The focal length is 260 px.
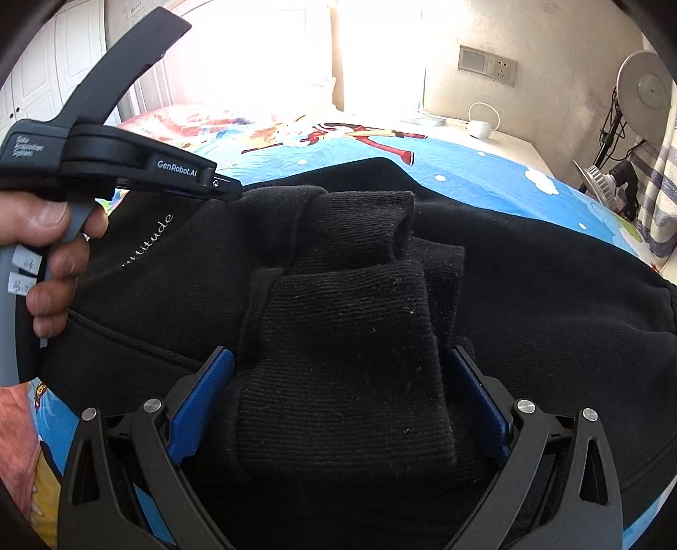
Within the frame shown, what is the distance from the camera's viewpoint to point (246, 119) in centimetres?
49.6

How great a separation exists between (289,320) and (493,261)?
13.1 cm

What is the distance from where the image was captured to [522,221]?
6.25 inches

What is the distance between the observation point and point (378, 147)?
12.74 inches

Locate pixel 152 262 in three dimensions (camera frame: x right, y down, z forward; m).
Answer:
(-0.131, -0.012, 0.148)

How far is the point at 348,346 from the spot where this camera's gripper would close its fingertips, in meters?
0.04

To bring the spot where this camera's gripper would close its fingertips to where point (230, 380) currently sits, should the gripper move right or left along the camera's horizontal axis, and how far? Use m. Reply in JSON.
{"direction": "left", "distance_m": 0.048}

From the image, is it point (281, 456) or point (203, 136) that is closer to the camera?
point (281, 456)

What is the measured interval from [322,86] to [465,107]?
419 millimetres

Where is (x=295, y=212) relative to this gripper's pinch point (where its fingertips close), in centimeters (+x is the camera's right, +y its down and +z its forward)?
(-2.6, -7.5, 1.2)

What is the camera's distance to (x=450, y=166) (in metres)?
0.29

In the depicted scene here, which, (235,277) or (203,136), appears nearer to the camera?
(235,277)

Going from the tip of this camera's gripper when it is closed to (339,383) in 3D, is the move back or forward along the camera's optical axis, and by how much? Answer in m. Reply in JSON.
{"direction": "back", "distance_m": 0.040}

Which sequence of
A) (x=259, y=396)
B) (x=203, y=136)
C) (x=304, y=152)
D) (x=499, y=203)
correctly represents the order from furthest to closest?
(x=203, y=136)
(x=304, y=152)
(x=499, y=203)
(x=259, y=396)

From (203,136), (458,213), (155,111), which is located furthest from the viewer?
(155,111)

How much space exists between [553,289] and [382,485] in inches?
6.48

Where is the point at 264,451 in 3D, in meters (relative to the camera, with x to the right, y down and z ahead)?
(-0.025, 0.056, 0.070)

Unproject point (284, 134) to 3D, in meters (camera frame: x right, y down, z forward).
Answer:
(-0.095, -0.249, 0.388)

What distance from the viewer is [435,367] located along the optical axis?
0.08m

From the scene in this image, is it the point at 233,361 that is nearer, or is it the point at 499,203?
the point at 233,361

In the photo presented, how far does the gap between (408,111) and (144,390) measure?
2.453 feet

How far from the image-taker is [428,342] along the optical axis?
0.09 m

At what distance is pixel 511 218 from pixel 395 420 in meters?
0.17

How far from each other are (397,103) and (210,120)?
55.7 centimetres

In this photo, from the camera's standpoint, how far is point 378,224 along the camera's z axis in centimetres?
11.9

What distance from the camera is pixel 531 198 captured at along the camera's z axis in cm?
24.8

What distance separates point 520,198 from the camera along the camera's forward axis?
24.4 cm
